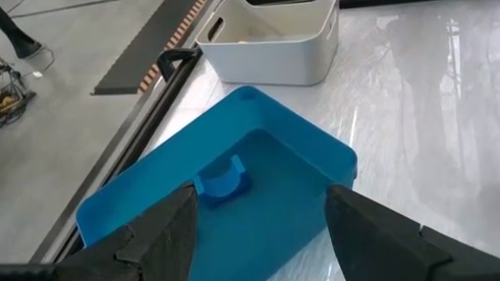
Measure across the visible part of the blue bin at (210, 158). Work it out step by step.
Physical size ≈ 19.2 cm
Opposite edges: (166, 140), (280, 267)
Size in the image = sqrt((280 - 166)^2 + (267 - 140)^2) = 171 px
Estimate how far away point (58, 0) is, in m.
4.305
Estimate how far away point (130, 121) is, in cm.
209.3
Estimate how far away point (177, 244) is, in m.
0.080
